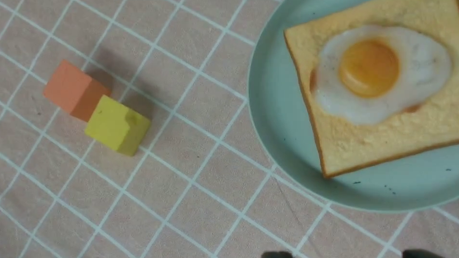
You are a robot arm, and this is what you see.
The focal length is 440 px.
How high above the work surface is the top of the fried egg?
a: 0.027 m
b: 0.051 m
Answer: a
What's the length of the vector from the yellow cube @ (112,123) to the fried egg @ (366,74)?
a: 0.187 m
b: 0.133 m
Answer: a
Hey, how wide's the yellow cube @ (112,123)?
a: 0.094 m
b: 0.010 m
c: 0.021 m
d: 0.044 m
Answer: d
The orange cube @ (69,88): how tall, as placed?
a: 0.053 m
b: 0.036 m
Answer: b
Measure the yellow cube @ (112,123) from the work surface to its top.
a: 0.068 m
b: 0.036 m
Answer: b
